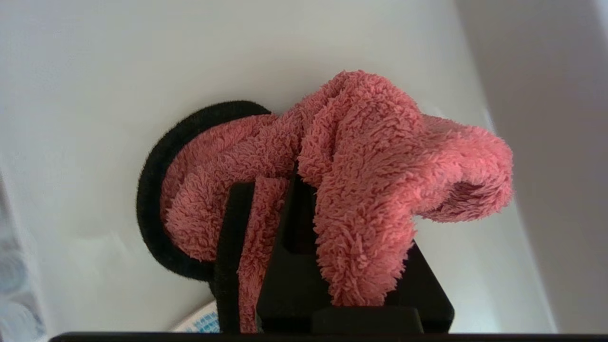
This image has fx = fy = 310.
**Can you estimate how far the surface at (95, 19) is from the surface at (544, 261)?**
Approximately 0.247 m.

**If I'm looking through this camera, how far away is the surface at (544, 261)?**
Maybe 0.144 m.

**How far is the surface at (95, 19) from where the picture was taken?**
Maybe 0.148 m.

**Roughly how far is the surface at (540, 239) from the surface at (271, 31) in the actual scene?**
My estimate is 0.166 m.

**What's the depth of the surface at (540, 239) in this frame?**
About 0.143 m from the camera.

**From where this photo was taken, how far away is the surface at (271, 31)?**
Maybe 0.156 m.

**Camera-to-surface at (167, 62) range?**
The surface at (167, 62) sits about 0.151 m away.

